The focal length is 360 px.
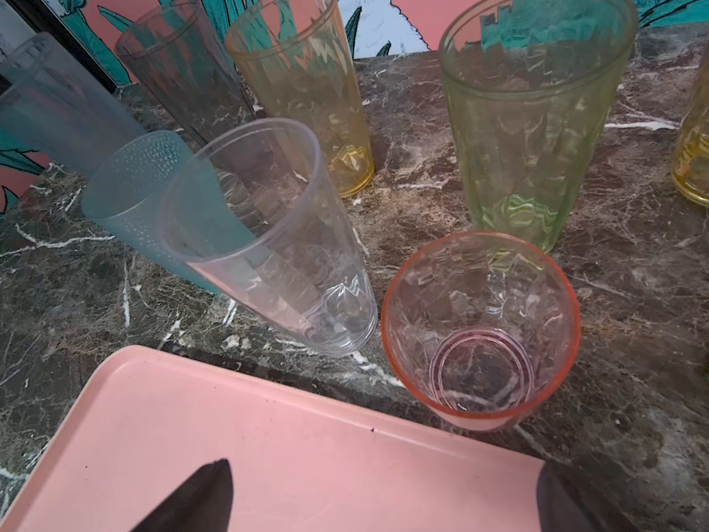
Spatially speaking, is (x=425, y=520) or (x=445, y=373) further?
(x=445, y=373)

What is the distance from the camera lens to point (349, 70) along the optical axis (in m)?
0.279

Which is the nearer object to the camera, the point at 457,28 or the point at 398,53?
the point at 457,28

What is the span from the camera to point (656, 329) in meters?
0.201

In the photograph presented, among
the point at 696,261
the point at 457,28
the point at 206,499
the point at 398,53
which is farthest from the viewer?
the point at 398,53

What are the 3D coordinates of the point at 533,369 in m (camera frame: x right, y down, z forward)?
(0.108, 0.058, 0.203)

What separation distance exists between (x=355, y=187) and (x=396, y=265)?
0.311 ft

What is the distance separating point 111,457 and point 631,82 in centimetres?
52.1

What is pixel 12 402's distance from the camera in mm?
352

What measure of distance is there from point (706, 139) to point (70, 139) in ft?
1.586

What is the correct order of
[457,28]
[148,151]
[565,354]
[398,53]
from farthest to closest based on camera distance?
1. [398,53]
2. [148,151]
3. [457,28]
4. [565,354]

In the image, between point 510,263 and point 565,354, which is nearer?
point 565,354

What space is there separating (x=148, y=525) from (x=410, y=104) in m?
0.397

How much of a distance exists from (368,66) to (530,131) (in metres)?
0.359

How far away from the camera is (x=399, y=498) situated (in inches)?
7.86

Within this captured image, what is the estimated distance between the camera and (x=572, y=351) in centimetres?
13.0

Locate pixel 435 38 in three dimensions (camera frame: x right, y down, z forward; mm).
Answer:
(101, -258, 436)

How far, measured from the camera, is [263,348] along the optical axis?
0.289m

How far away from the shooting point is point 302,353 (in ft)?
0.904

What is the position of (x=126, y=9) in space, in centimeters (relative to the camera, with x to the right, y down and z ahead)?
(-33.4, -35.5, 57.1)

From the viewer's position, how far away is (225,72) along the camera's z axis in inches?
13.83

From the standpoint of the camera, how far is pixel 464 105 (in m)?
0.160

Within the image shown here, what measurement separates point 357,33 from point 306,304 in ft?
1.344
